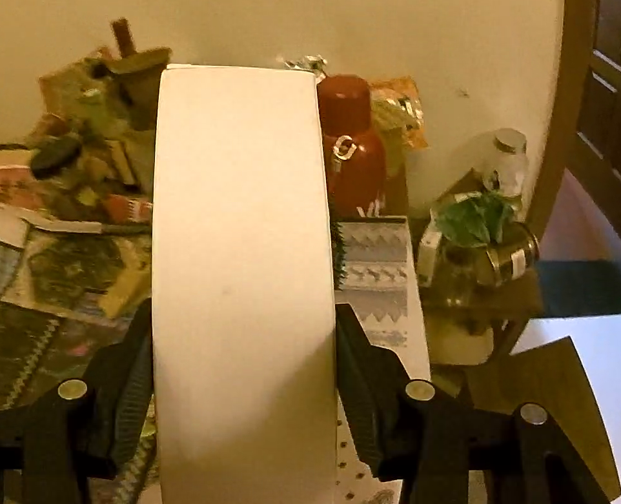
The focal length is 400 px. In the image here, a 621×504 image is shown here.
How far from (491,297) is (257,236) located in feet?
2.360

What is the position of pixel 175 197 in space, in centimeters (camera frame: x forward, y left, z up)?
(10.3, 3.6, 1.5)

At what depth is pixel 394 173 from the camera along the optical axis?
1.906 ft

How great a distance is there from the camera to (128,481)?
302 millimetres

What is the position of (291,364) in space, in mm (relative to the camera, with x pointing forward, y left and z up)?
(104, 4, -30)

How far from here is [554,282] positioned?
1.224 metres

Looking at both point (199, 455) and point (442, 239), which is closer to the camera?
point (199, 455)

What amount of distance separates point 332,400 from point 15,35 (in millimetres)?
1009

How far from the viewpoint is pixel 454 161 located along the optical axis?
0.786 metres

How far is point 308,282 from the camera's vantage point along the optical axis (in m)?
0.109

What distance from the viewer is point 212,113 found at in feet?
0.357

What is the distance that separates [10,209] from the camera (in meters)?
0.524

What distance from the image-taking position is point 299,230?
110 millimetres

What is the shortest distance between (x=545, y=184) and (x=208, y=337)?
2.969 ft

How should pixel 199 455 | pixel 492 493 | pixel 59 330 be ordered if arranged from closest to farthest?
1. pixel 492 493
2. pixel 199 455
3. pixel 59 330

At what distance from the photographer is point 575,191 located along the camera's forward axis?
1530 mm

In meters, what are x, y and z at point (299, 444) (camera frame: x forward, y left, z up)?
(0.101, 0.001, -0.053)

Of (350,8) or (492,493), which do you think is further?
(350,8)

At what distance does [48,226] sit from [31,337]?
189mm

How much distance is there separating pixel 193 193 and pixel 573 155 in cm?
201.4

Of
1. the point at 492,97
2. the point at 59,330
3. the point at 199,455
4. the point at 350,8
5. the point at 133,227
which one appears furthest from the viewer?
the point at 492,97

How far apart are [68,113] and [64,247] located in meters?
0.425

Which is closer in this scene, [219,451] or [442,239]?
[219,451]
